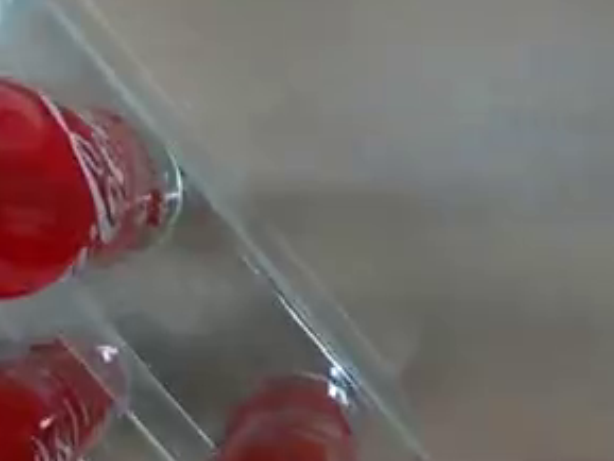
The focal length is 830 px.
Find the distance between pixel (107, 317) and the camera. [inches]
about 17.8in
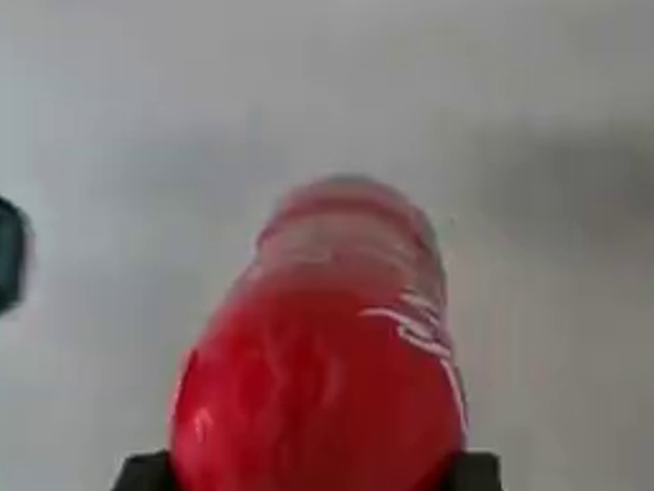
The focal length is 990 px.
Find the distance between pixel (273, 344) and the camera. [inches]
about 6.2in
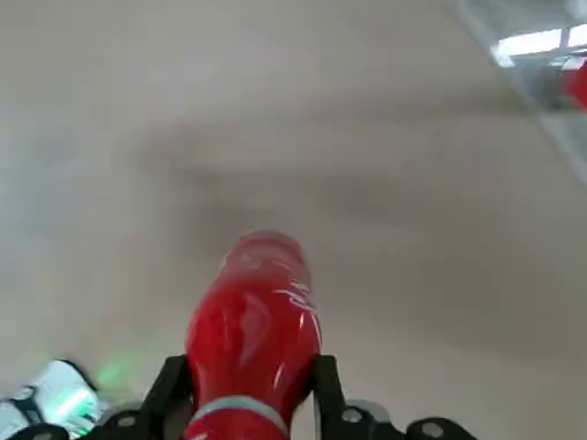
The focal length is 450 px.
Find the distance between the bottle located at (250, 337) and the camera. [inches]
about 5.5in
